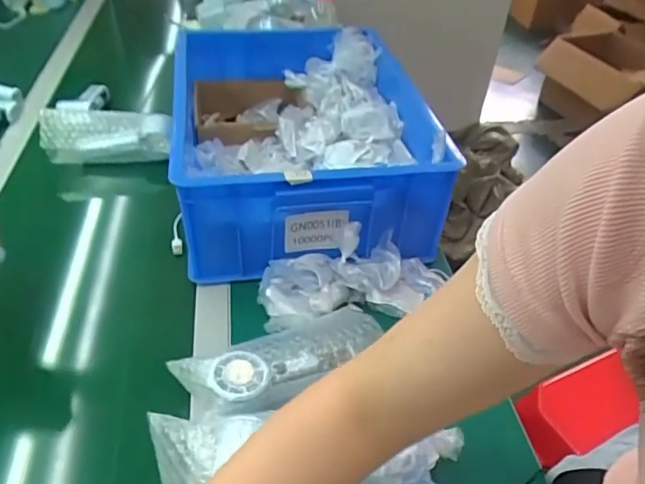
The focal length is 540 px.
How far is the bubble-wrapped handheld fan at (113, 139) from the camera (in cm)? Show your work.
Opposite edges: (40, 136), (171, 136)
Actual size ≈ 21.2 cm
Size in pixels = 171 - 40 = 131 px
Distance from the camera = focal length · actual size / size in pixels = 540 · 21.2 / 131 = 87.4 cm
